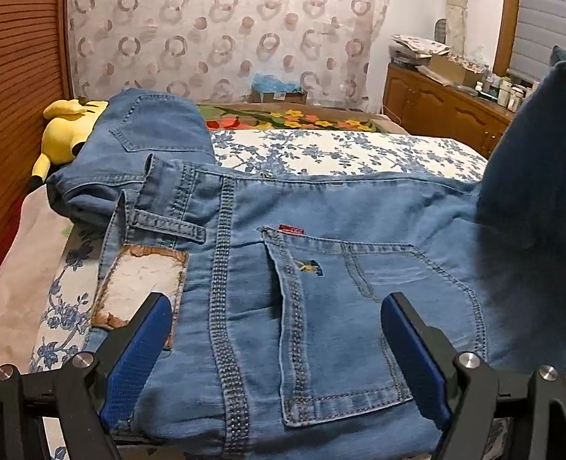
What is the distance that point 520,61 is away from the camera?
4.257 ft

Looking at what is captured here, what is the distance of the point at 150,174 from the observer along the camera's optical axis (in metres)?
0.207

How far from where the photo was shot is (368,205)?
0.277 m

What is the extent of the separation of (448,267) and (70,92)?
1289mm

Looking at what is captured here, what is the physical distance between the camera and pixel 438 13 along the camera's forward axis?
1.773 m

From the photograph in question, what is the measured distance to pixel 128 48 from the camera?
154.6cm

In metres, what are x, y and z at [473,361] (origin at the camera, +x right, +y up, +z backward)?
(0.053, -0.037, -0.069)

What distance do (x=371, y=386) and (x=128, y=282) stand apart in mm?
156

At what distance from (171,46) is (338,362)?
2040 millimetres

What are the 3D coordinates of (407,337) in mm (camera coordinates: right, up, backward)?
(39, -34, -88)

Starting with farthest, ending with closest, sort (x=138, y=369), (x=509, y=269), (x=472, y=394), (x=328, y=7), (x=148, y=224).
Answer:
(x=328, y=7), (x=509, y=269), (x=148, y=224), (x=138, y=369), (x=472, y=394)

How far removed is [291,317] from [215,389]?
0.061 metres

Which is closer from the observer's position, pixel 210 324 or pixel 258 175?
pixel 210 324

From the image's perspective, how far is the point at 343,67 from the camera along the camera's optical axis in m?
1.958

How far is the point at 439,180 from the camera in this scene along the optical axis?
0.333 metres

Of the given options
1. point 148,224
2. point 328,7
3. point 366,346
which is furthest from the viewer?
point 328,7

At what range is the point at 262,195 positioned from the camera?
0.829 feet

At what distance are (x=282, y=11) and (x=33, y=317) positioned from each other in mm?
2051

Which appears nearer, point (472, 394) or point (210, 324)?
point (472, 394)

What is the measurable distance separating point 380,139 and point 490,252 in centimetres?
29.5

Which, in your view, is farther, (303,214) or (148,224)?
(303,214)

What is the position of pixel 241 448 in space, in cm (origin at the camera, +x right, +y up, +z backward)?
(-1.9, -10.5, -12.1)

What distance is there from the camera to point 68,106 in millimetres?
733
